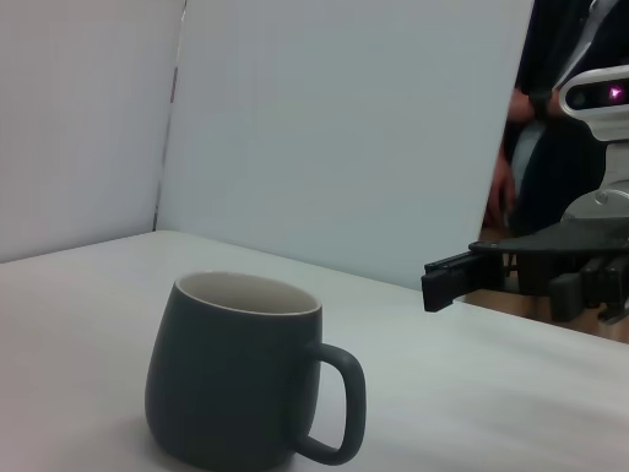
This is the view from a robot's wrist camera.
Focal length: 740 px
The distance from the camera to the spot at (288, 161) is 92.0 centimeters.
As the crow flies, the spot at (407, 337) to the spot at (60, 121) is 38.2 centimeters.
In camera coordinates, the spot at (239, 330) has a depth of 37.1 centimeters.
Judging by eye, the spot at (251, 394) is 37.6 centimeters from the camera.
From the camera, the spot at (488, 167) is more distant than the spot at (407, 337) by 18.7 centimeters.
The Euclidean distance from the spot at (239, 330) to the spot at (449, 326) measures 41.0 centimeters.
